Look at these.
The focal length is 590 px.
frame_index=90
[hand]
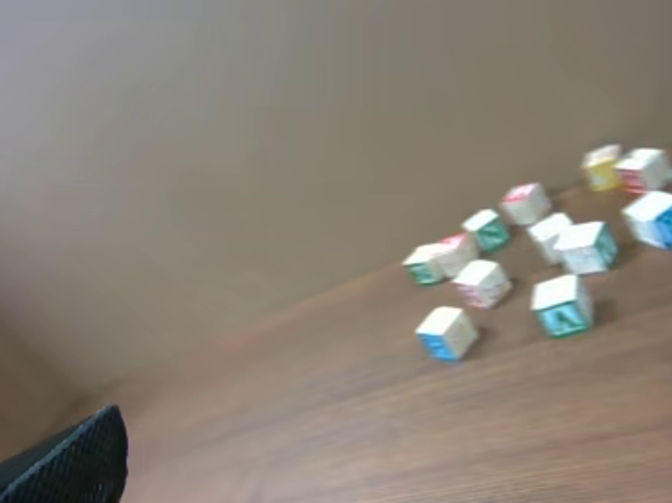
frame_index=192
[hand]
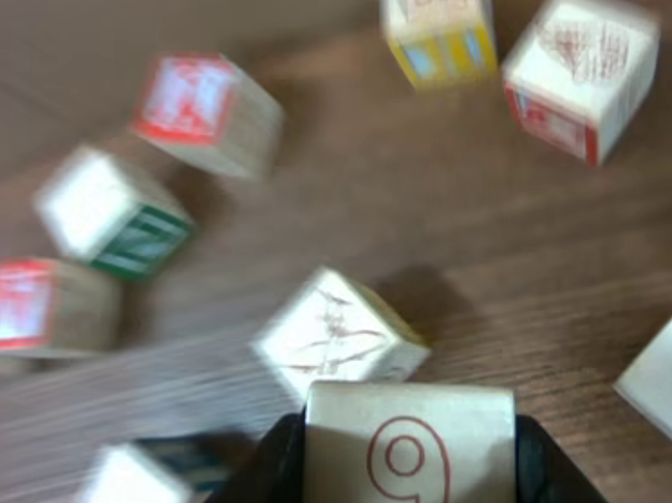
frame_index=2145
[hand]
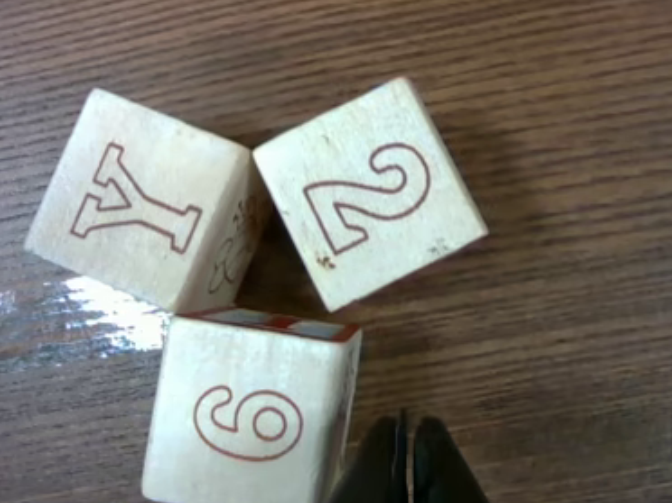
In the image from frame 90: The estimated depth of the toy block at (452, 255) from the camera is 22.5 inches.
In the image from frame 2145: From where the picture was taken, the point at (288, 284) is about 5.0 inches away.
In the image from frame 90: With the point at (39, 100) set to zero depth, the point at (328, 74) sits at -5.5 inches.
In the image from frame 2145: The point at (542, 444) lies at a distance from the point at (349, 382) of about 1.7 inches.
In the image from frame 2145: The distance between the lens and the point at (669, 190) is 4.6 inches.
